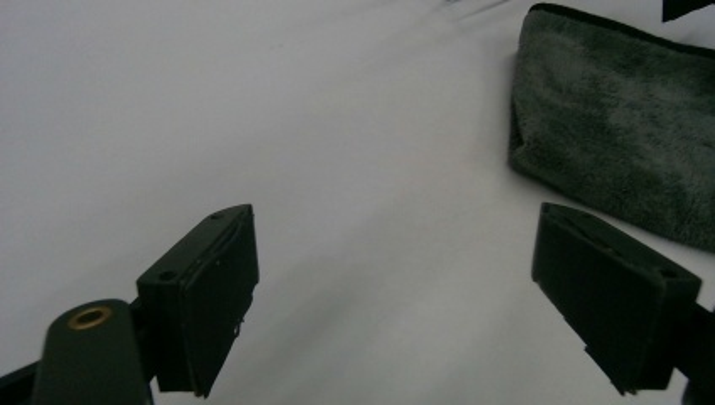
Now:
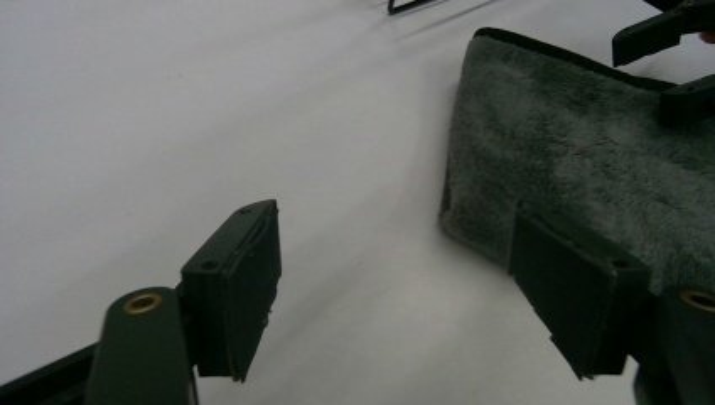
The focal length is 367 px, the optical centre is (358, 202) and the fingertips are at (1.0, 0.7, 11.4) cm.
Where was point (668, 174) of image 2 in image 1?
[711, 124]
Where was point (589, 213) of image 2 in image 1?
[642, 151]
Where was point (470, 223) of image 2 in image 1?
[542, 151]
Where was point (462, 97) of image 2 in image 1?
[523, 60]
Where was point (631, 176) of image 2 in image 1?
[677, 125]
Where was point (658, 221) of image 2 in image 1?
[704, 161]
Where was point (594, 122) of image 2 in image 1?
[640, 82]
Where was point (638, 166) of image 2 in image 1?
[682, 118]
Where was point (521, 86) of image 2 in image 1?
[574, 53]
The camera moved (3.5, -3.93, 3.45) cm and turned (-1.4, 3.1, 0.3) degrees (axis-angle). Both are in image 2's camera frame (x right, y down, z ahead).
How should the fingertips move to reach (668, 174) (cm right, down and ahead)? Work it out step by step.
Match in image 1: (711, 124)
Lens distortion: small
With the camera's turn undone = (711, 124) rotated by (1.4, -3.1, -0.3) degrees = (676, 117)
Parallax in y = 117 - 174 = -57 px
Pixels from centre = 117 - 202 = -85 px
Depth = (focal length * move down - pixels from centre * move ahead) / parallax = (367 * (-3.93) - (-85) * 3.45) / (-57) = (-1442.31 - (-293.25)) / (-57) = -1149.06 / (-57) = 20.2 cm
Right of the camera: about 17.3 cm
Down from the camera: about -1.6 cm
From the fingertips = (right, down, depth) - fingertips = (17.3, -1.6, 20.2) - (1.0, 0.7, 11.4) = (16.3, -2.3, 8.8) cm
Between the fingers? no
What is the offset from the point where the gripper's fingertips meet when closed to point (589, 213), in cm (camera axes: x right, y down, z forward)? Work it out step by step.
Match in image 1: (642, 151)
Lens distortion: small
With the camera's turn undone = (642, 151) rotated by (1.4, -3.1, -0.3) degrees = (612, 143)
Parallax in y = 143 - 213 = -70 px
Pixels from centre = 143 - 202 = -59 px
Depth = (focal length * move down - pixels from centre * move ahead) / parallax = (367 * (-3.93) - (-59) * 3.45) / (-70) = (-1442.31 - (-203.55)) / (-70) = -1238.76 / (-70) = 17.7 cm
Right of the camera: about 11.3 cm
Down from the camera: about 0.5 cm
From the fingertips = (right, down, depth) - fingertips = (11.3, 0.5, 17.7) - (1.0, 0.7, 11.4) = (10.3, -0.2, 6.3) cm
Between the fingers? no
